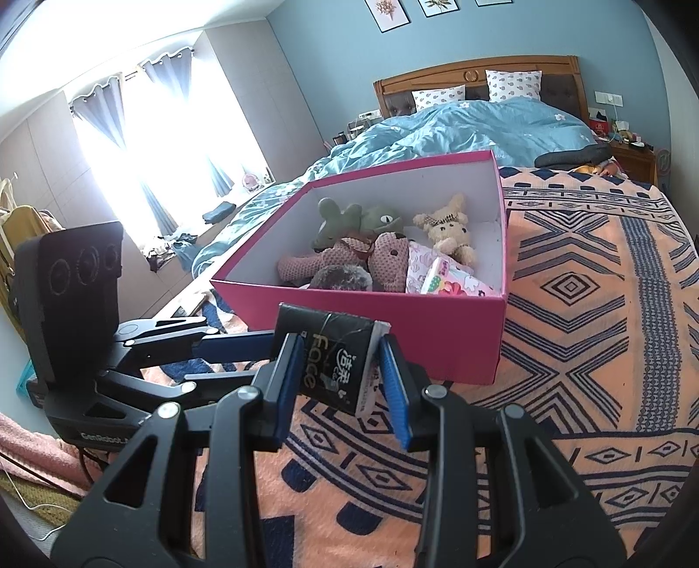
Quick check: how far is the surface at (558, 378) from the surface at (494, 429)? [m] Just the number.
0.163
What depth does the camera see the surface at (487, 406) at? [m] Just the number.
0.167
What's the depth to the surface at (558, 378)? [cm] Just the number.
15.0
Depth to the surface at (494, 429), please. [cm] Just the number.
6.0
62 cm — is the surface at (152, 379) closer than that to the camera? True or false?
true
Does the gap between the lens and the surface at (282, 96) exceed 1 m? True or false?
true
